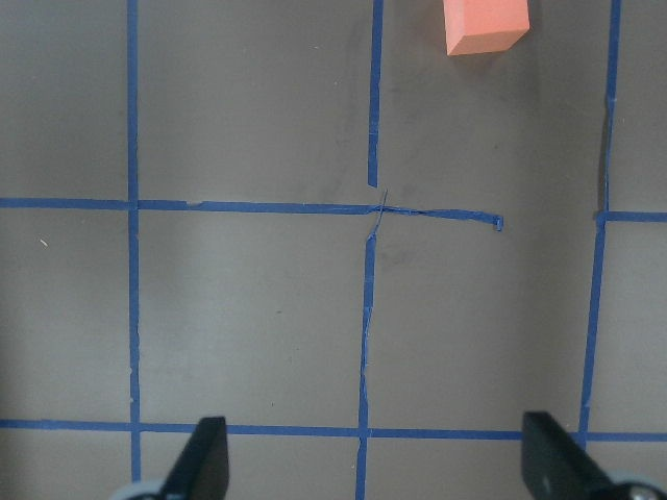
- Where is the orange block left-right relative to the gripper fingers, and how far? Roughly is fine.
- Right 11 centimetres.
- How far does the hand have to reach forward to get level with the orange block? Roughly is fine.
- 29 centimetres.
